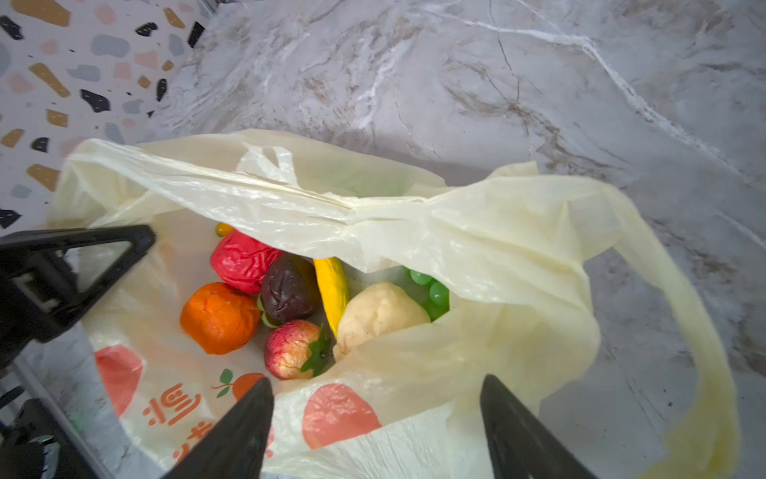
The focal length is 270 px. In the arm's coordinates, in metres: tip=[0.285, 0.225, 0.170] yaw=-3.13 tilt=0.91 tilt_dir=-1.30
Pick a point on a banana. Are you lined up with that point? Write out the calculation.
Banana: at (331, 286)
Going straight down, the gripper lands at: (436, 375)
Error right in the image ≈ -0.083 m
Error up in the image ≈ 0.068 m
Image right, in the arm's axes = (cos(yaw), sin(yaw)) = (cos(-3.13), sin(-3.13)) = (-1.000, -0.012)
Image up, in the arm's axes = (-sin(yaw), cos(yaw)) = (0.012, -1.000)
Move = error right × image right + error up × image up = -0.083 × (-1.000, -0.012) + 0.068 × (0.012, -1.000) = (0.084, -0.067) m
New position = tip + move = (0.285, 0.225) + (0.084, -0.067) = (0.369, 0.158) m
Distance to move = √(0.084² + (-0.067)²) = 0.107 m
Lined up (within 0.02 m)? 0.107 ≥ 0.02, so no
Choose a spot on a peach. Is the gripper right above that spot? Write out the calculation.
Peach: at (293, 350)
Going straight down, the gripper lands at: (436, 375)
Error right in the image ≈ -0.111 m
Error up in the image ≈ 0.016 m
Image right, in the arm's axes = (cos(yaw), sin(yaw)) = (cos(-3.13), sin(-3.13)) = (-1.000, -0.012)
Image up, in the arm's axes = (-sin(yaw), cos(yaw)) = (0.012, -1.000)
Move = error right × image right + error up × image up = -0.111 × (-1.000, -0.012) + 0.016 × (0.012, -1.000) = (0.111, -0.015) m
New position = tip + move = (0.285, 0.225) + (0.111, -0.015) = (0.396, 0.210) m
Distance to move = √(0.111² + (-0.015)²) = 0.112 m
Lined up (within 0.02 m)? 0.112 ≥ 0.02, so no
